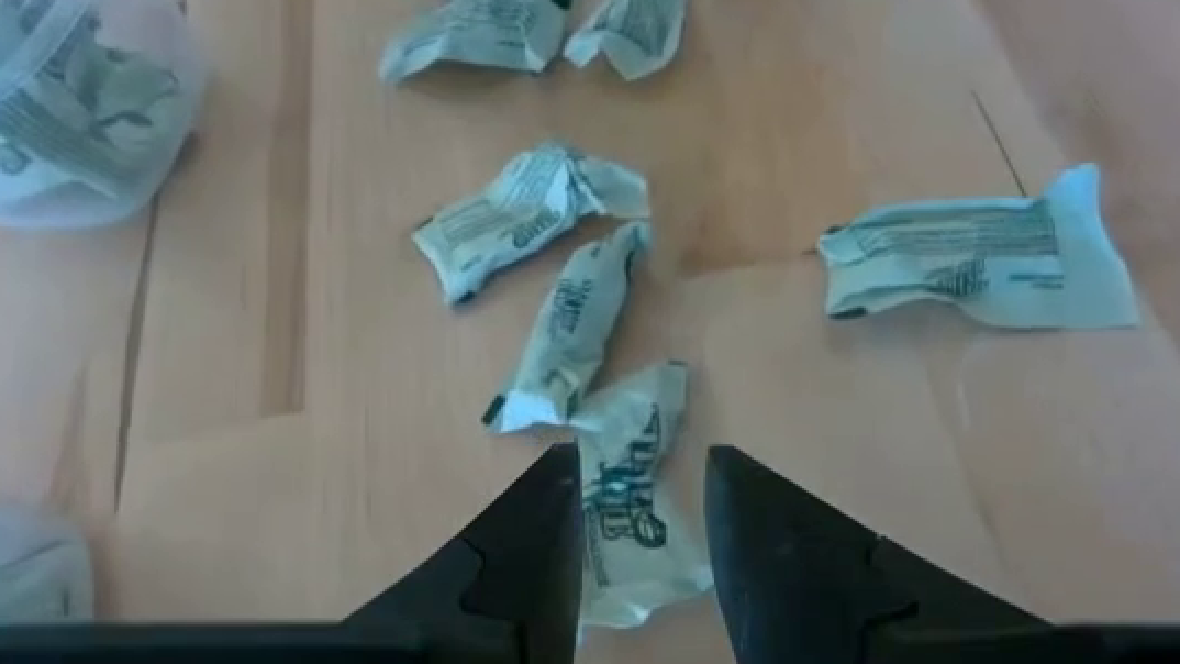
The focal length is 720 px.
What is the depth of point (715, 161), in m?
0.161
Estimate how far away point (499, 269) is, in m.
0.157
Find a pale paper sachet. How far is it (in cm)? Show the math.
Position in the image: (1009, 258)
Edges: (826, 306), (1109, 245)
Span in pixels = sqrt((1109 - 826)^2 + (306 - 245)^2) = 289 px
Actual span: about 5.8 cm
Distance from the camera = focal length * actual span / span in pixels = 720 * 5.8 / 289 = 14.4 cm
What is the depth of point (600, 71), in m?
0.177
